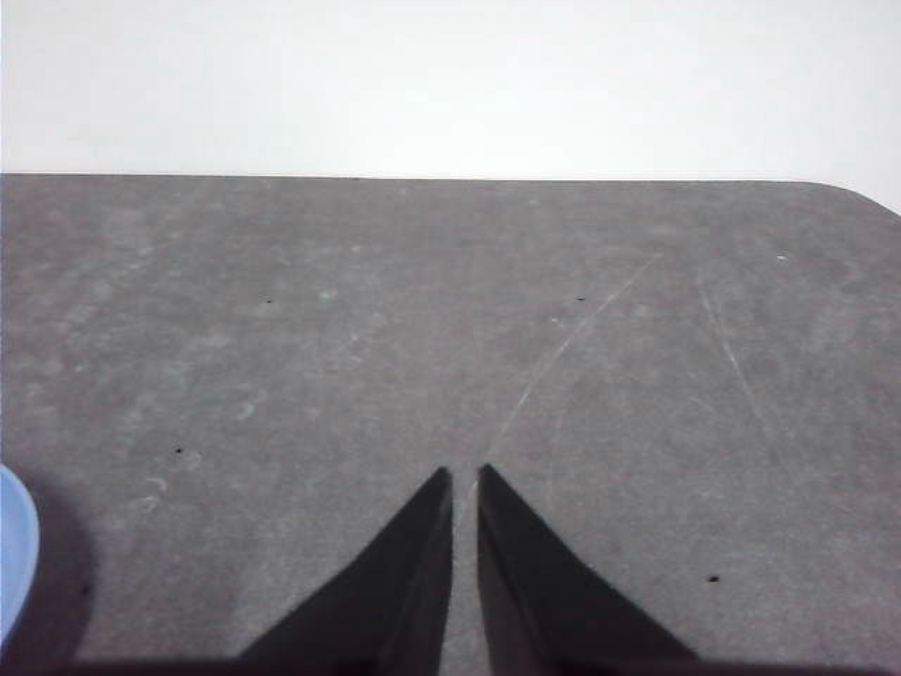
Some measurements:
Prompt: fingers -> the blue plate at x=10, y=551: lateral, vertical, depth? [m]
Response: left by 0.173 m, down by 0.092 m and forward by 0.092 m

